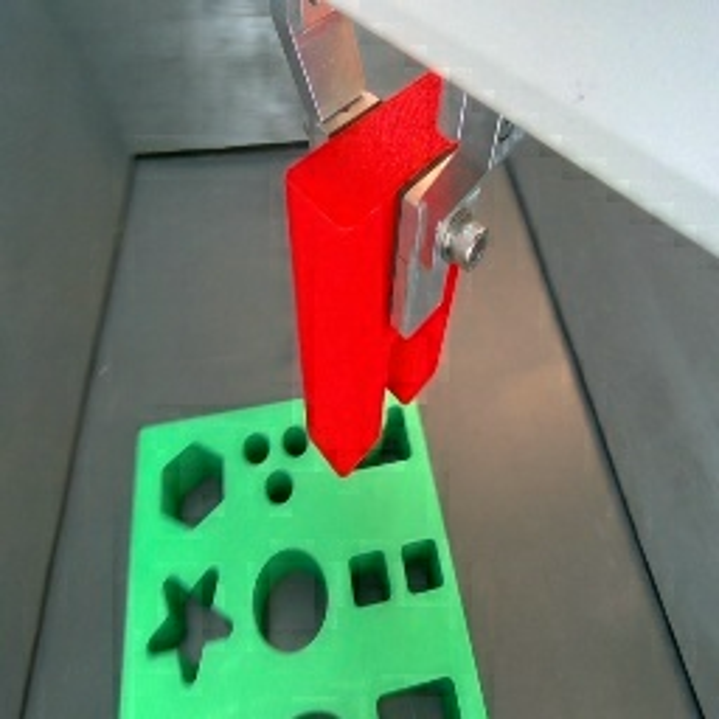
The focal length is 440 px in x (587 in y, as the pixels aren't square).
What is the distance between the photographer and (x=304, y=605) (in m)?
0.347

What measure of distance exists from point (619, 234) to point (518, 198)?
0.137 meters

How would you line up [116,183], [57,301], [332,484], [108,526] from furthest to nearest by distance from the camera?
1. [116,183]
2. [57,301]
3. [108,526]
4. [332,484]

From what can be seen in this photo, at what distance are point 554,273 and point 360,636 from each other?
368 mm

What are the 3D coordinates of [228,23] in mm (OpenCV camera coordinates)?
(-155, -323, 554)

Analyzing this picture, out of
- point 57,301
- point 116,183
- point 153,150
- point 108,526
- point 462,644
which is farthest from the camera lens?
point 153,150

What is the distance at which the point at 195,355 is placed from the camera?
0.448 meters

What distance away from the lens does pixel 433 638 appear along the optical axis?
0.975 ft

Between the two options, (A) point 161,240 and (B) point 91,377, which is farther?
(A) point 161,240

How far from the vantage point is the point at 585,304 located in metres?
0.461

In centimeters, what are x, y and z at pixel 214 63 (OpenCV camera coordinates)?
(-17.4, -28.7, 55.8)

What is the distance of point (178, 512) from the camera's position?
0.367m

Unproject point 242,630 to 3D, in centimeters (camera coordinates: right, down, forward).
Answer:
(-7.3, 13.6, 29.5)

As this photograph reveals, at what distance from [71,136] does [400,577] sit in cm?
50.4

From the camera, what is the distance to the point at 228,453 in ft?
1.147

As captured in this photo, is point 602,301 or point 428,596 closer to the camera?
point 428,596

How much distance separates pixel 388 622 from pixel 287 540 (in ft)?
0.274

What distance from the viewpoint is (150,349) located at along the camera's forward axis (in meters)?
0.449

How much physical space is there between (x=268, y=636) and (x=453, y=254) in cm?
30.1

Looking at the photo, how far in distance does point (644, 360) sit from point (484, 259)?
0.183m

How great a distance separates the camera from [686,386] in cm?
37.9

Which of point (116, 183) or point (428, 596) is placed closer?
point (428, 596)

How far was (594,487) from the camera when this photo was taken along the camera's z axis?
0.398 m
